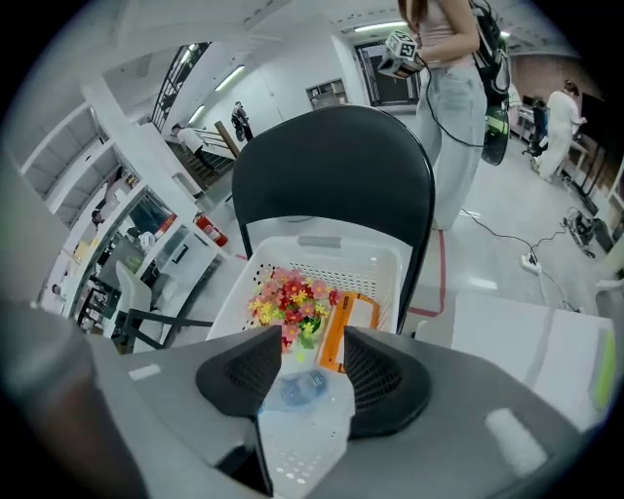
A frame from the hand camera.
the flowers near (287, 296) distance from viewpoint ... 9.8 inches
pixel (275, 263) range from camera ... 12.7 inches
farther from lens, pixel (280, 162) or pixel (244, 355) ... Pixel (280, 162)
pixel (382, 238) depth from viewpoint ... 37.4 inches
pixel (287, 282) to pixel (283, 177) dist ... 7.7 inches
